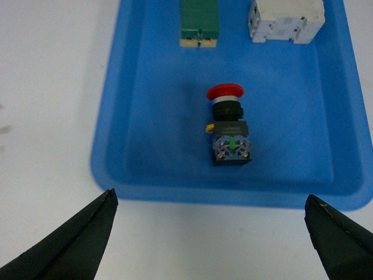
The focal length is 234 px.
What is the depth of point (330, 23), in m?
0.271
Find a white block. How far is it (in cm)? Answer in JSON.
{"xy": [285, 19], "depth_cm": 26.5}
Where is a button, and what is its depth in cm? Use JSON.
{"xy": [228, 124], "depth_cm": 22.0}
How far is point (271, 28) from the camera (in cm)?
27.3
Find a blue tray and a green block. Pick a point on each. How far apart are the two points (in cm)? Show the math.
Blue tray: at (152, 134), depth ≈ 25.2 cm
Green block: at (198, 24), depth ≈ 26.7 cm
Offset in the image plane ≈ 13.7 cm
Depth offset = 26.7 - 25.2 = 1.5 cm
Straight-line distance = √(offset in the image plane² + depth offset²) = √(13.7² + 1.5²) = 13.8 cm
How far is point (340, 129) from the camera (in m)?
0.240
